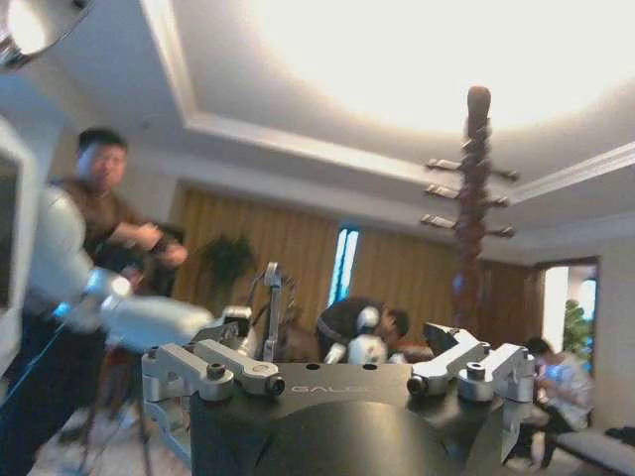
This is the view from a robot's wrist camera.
<question>Estimate depth: the surface at [231, 236]. (in centimeters) Answer in a sentence.</question>
<answer>The distance between the lens and the surface at [231, 236] is 507 cm.</answer>
<question>What's the range from the camera to the surface at [609, 447] (centimeters)? Answer in a sentence.</question>
<answer>From where the picture was taken, the surface at [609, 447] is about 296 cm away.</answer>
<question>Depth to the surface at [313, 275], please. (in centimeters) Answer in a sentence.</question>
<answer>The range from the camera to the surface at [313, 275] is 527 cm.</answer>
<question>Compare the depth of the surface at [579, 225] and the surface at [383, 143]. Which is farther? Answer in a sentence.</question>
<answer>Between the surface at [579, 225] and the surface at [383, 143], the more distant from the lens is the surface at [579, 225].</answer>
<question>If I'm looking through this camera, how far away is the surface at [535, 305] (centimeters)? Answer in a sentence.</question>
<answer>The photo places the surface at [535, 305] at a depth of 483 cm.</answer>
<question>From the camera, how far is the surface at [510, 15] (centimeters)? Tell me briefly.</question>
<answer>The surface at [510, 15] sits 192 cm from the camera.</answer>
